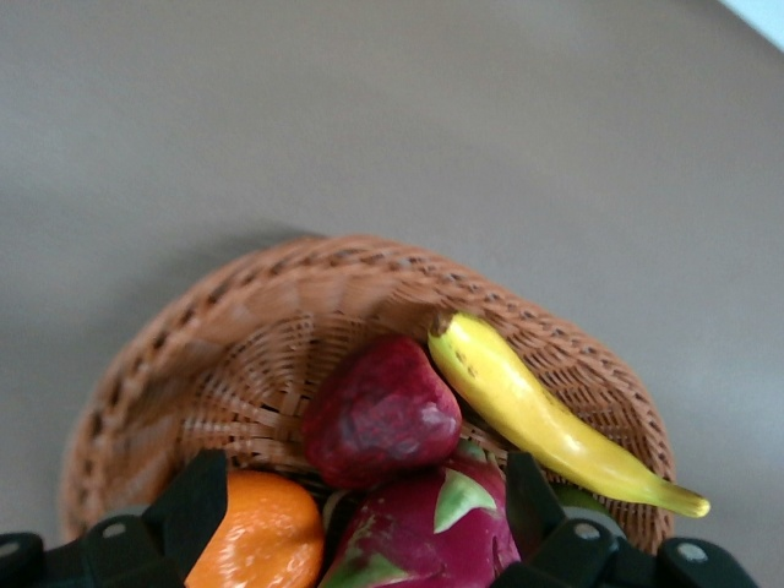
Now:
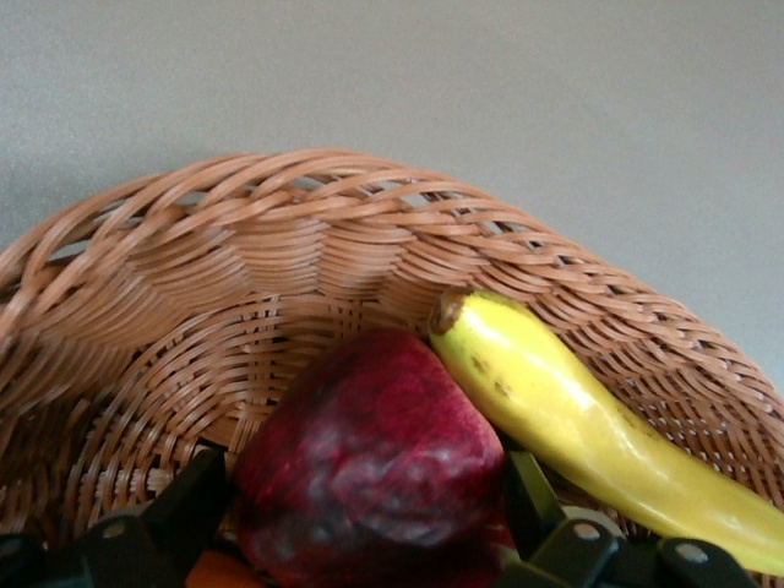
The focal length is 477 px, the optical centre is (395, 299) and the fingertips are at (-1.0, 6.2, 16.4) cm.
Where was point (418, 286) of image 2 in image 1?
[403, 309]
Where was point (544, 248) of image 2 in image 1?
[480, 289]
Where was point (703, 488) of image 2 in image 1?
[595, 446]
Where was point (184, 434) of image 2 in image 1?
[253, 401]
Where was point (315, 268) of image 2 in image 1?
[339, 299]
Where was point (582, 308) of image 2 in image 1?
[506, 326]
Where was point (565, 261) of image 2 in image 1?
[494, 297]
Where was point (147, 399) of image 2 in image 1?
[232, 378]
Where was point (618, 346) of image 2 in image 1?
[534, 350]
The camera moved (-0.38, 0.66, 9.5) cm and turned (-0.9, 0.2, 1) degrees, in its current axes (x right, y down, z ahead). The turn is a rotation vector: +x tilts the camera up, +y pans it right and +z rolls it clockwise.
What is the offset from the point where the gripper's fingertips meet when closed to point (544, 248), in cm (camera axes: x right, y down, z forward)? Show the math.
Same point in image 1: (480, 289)
Lens distortion: small
Without the rotation = (480, 289) rotated by (0.9, -0.2, -1) degrees = (478, 280)
Disparity in x = 478 - 544 = -66 px
Pixels from centre = 478 - 395 = 83 px
Depth = (focal length * move right - pixels from centre * move ahead) / disparity = (477 * (-0.38) - 83 * 9.5) / (-66) = (-181.26 - 788.5) / (-66) = -969.76 / (-66) = 14.7 cm
Right of the camera = (x - centre x) * depth / focal length = (544 - 395) * 14.7 / 477 = 4.6 cm
Down from the camera = (y - centre y) * depth / focal length = (248 - 299) * 14.7 / 477 = -1.6 cm
From the fingertips = (right, down, depth) - fingertips = (4.6, -1.6, 14.7) - (-1.0, 6.2, 16.4) = (5.6, -7.8, -1.7) cm
Would the fingertips close on that exact spot? no
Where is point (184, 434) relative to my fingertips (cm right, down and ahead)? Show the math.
Same point in image 1: (253, 401)
Lens distortion: small
Without the rotation = (253, 401) rotated by (0.9, -0.2, -1) degrees = (253, 396)
Disparity in x = 253 - 184 = 69 px
Pixels from centre = 253 - 395 = -142 px
Depth = (focal length * move right - pixels from centre * move ahead) / disparity = (477 * (-0.38) - (-142) * 9.5) / 69 = (-181.26 - (-1349)) / 69 = 1167.74 / 69 = 16.9 cm
Right of the camera = (x - centre x) * depth / focal length = (184 - 395) * 16.9 / 477 = -7.5 cm
Down from the camera = (y - centre y) * depth / focal length = (434 - 299) * 16.9 / 477 = 4.8 cm
From the fingertips = (right, down, depth) - fingertips = (-7.5, 4.8, 16.9) - (-1.0, 6.2, 16.4) = (-6.5, -1.4, 0.5) cm
Would the fingertips close on that exact spot? no
